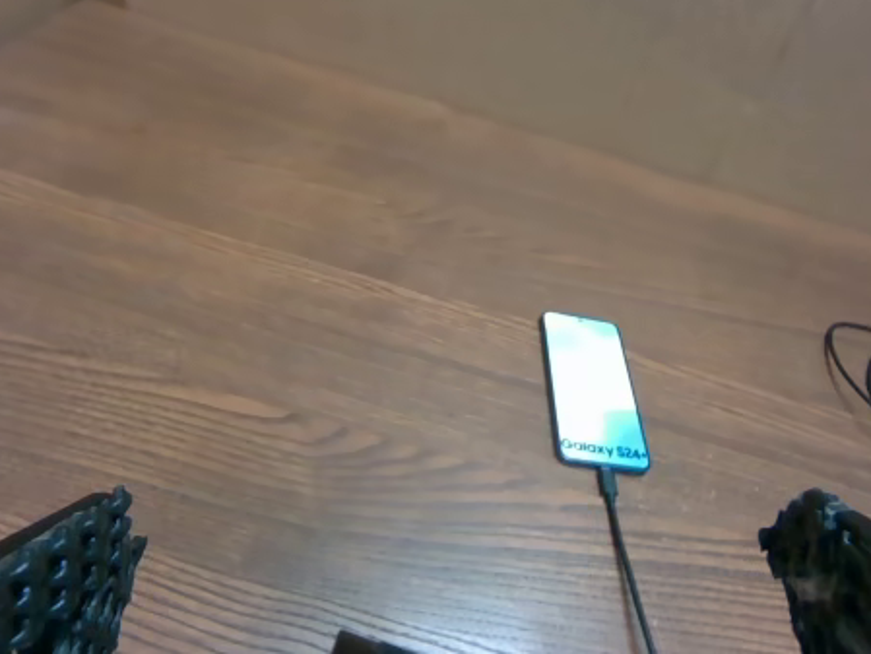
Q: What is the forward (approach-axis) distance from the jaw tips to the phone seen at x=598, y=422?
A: 0.343 m
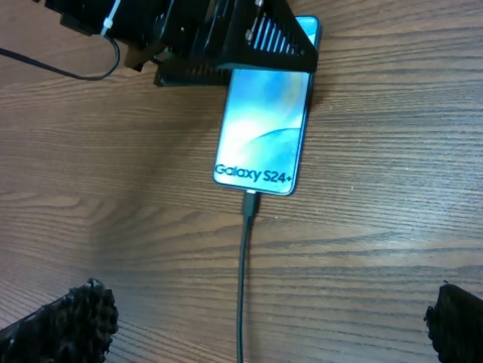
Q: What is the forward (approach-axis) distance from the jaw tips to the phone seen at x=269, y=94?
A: 0.226 m
